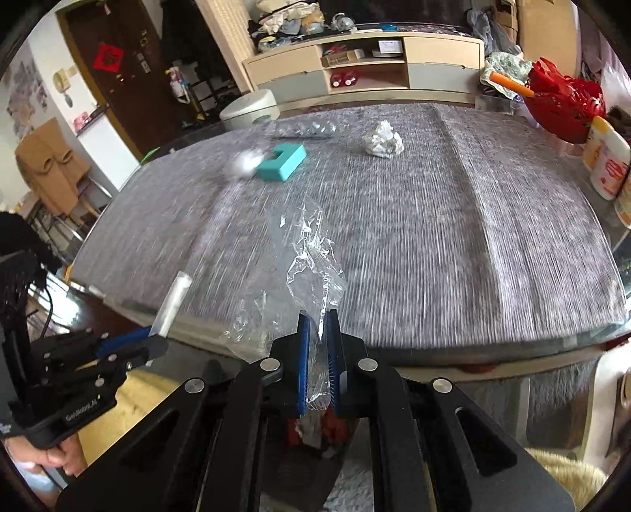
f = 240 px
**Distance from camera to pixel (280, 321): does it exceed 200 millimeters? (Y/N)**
N

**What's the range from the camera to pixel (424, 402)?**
6.2 centimeters

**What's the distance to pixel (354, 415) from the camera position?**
6.6 centimeters

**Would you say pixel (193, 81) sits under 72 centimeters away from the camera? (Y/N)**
N

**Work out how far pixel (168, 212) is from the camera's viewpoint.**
34.0 centimeters

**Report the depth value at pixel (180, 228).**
30.0 centimeters

